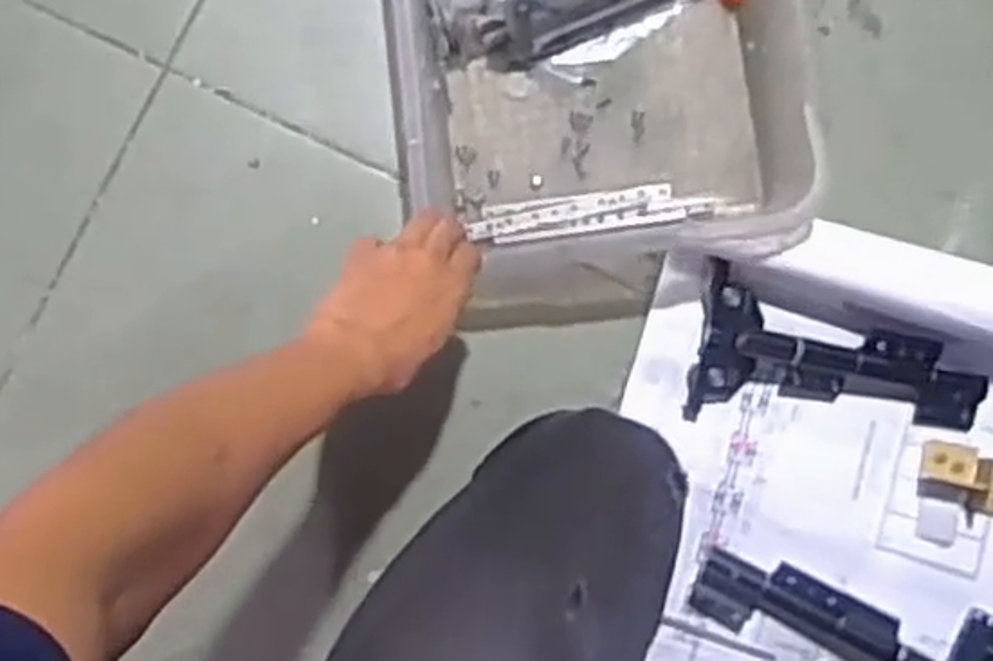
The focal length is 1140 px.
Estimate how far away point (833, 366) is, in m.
0.778
